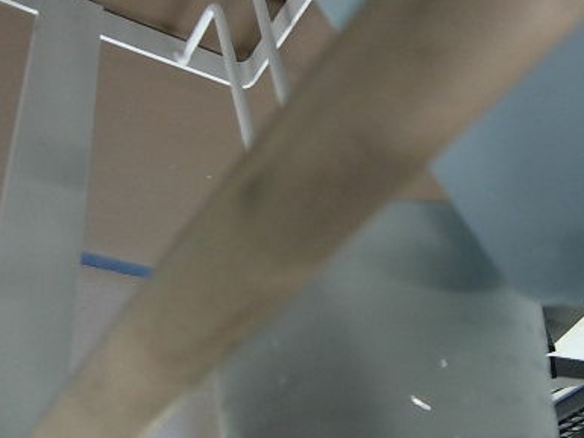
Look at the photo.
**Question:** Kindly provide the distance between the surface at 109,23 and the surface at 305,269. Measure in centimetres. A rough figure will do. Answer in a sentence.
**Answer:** The surface at 109,23 and the surface at 305,269 are 20 centimetres apart.

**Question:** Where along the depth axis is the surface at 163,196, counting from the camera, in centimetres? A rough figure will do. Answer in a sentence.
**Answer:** The surface at 163,196 is at a depth of 33 centimetres.

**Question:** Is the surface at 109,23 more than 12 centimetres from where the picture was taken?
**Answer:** yes

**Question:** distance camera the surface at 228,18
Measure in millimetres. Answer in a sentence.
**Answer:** Relative to the camera, the surface at 228,18 sits at a depth of 251 millimetres.

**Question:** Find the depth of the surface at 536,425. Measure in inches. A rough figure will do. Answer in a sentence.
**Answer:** The distance between the lens and the surface at 536,425 is 4 inches.

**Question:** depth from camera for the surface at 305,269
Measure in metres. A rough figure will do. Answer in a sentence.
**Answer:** The estimated depth of the surface at 305,269 from the camera is 0.07 metres.

